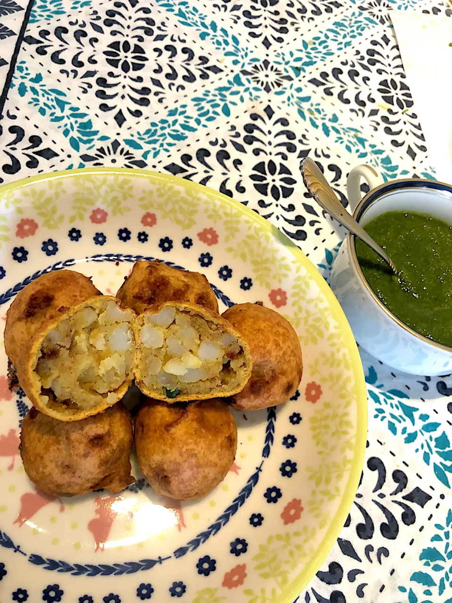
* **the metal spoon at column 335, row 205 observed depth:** 32 cm
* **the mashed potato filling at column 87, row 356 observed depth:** 26 cm
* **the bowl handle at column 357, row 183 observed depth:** 35 cm
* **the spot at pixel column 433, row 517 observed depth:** 31 cm
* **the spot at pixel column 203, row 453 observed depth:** 27 cm
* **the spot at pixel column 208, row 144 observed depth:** 40 cm
